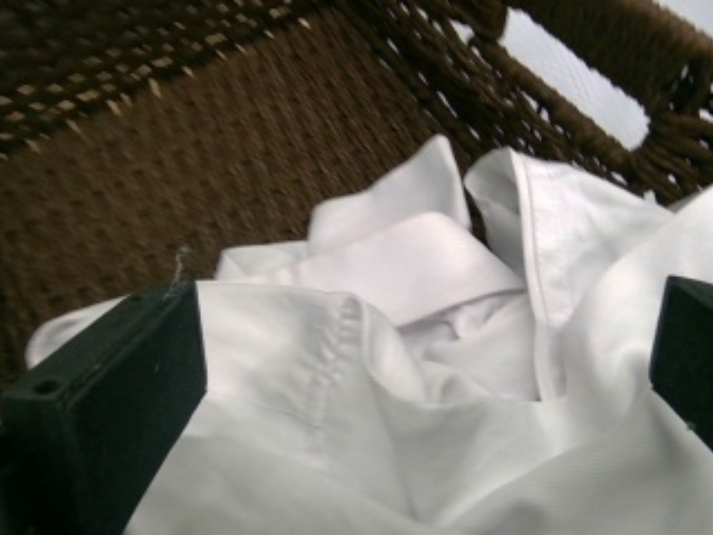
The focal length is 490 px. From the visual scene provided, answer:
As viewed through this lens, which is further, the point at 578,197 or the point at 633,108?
the point at 633,108

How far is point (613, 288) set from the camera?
4.67 inches

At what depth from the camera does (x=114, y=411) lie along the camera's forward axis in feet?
0.216

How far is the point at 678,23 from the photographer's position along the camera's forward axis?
0.143 m

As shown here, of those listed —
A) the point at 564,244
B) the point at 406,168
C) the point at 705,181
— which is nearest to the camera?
the point at 564,244

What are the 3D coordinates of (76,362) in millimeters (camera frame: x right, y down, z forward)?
(-37, 12, 64)

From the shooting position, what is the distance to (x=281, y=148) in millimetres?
264

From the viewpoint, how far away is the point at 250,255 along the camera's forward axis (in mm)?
230

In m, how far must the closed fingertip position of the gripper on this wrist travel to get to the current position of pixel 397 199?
0.130

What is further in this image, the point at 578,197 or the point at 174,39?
the point at 174,39

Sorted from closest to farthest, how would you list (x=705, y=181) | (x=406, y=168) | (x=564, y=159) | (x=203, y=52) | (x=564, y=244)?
(x=564, y=244) → (x=705, y=181) → (x=564, y=159) → (x=406, y=168) → (x=203, y=52)

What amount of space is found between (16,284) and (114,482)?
21.4 cm

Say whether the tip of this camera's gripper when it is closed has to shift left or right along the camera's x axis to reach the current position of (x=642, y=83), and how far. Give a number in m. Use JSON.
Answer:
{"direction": "right", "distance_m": 0.083}

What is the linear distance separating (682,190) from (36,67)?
303mm

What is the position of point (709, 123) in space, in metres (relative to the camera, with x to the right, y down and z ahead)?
(0.112, -0.046, 0.147)

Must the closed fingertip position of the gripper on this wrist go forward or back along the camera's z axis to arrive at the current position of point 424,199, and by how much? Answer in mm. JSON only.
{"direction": "forward", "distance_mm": 116}

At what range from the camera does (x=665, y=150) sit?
16.6 centimetres

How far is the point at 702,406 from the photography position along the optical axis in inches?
3.00

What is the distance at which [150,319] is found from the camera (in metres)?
0.077

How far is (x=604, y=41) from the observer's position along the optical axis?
165mm

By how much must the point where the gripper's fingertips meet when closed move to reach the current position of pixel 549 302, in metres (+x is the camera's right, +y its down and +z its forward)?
(0.039, 0.002, 0.018)

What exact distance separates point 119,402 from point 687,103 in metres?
0.176

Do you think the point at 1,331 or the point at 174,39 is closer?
the point at 1,331

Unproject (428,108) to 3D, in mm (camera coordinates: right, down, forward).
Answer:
(41, -90, 271)

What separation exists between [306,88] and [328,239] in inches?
4.21

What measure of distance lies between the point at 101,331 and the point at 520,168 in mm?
119
